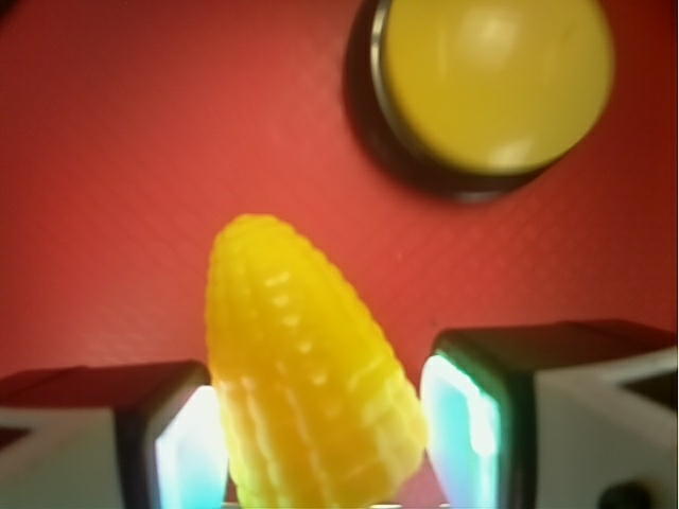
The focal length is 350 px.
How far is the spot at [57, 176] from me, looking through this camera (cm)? 13.6
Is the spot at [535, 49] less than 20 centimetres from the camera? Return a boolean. true
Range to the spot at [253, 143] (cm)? 13.5
